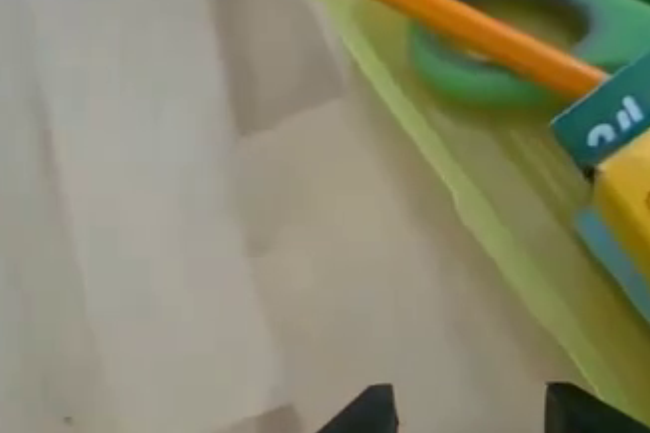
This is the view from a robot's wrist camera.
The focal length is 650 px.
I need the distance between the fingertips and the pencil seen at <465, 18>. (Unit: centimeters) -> About 9.0 centimetres.
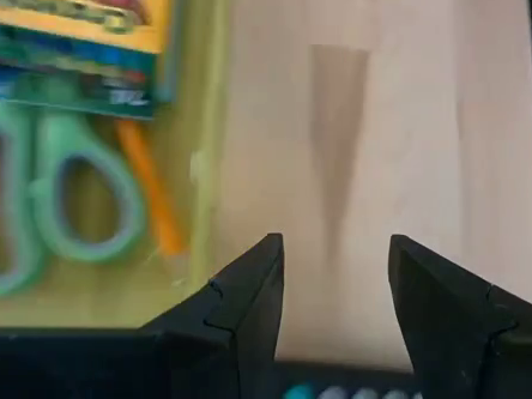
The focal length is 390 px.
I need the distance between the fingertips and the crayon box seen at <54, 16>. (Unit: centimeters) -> About 13.3 centimetres.
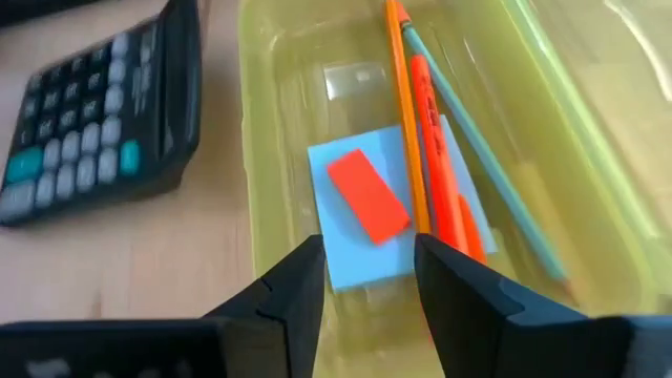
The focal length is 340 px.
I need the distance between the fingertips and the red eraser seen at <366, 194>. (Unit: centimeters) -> About 5.4 centimetres.
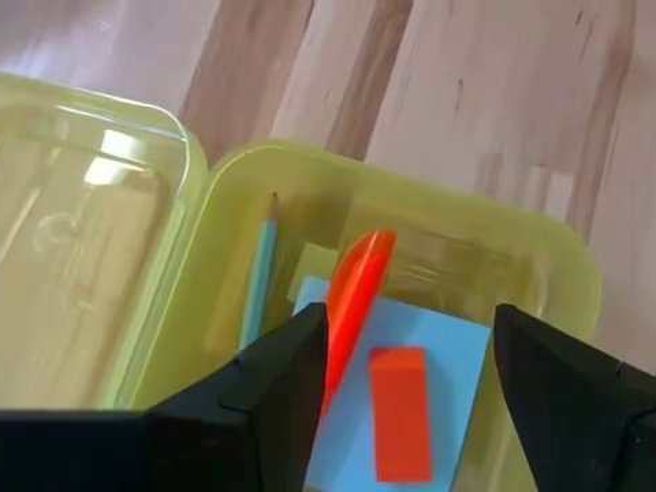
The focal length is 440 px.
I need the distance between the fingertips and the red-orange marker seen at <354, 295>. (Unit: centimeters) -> About 6.2 centimetres.
